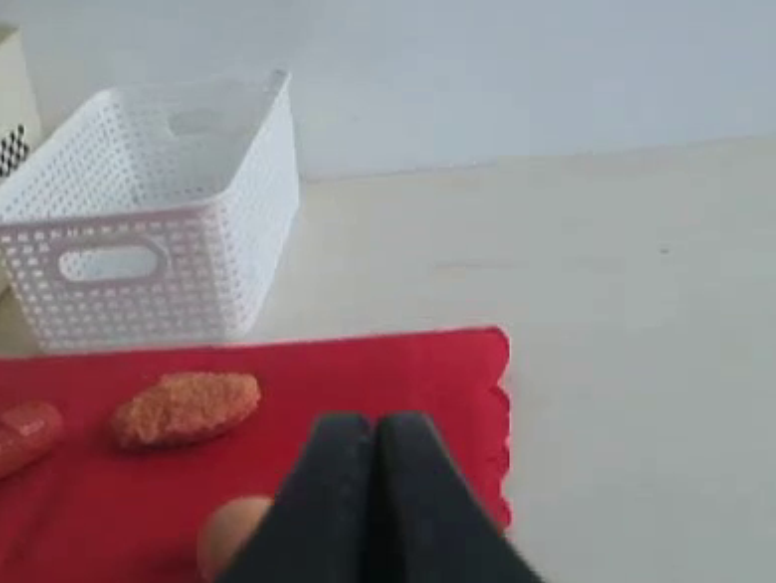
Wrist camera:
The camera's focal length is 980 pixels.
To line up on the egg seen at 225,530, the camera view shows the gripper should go down.
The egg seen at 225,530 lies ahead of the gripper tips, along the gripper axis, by 202 mm.
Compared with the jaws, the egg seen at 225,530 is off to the left.
